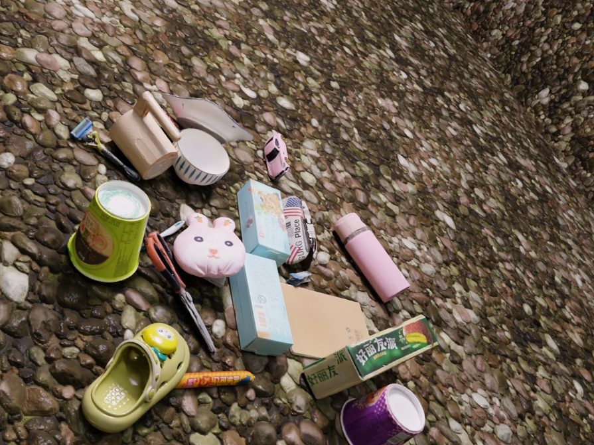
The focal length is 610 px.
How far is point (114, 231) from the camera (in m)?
0.84
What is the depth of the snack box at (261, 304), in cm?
103.3
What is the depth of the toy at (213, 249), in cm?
103.0
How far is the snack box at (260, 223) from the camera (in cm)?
117.2
